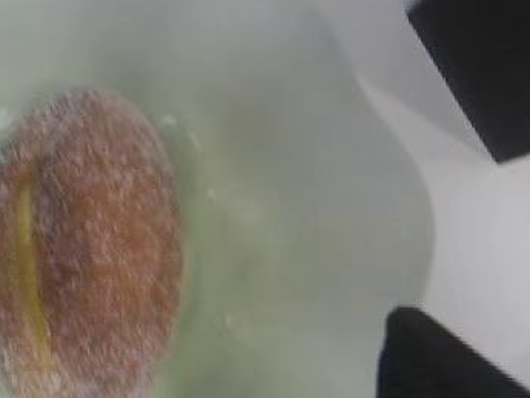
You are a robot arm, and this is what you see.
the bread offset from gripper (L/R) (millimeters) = left 24
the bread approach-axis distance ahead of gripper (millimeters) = 86
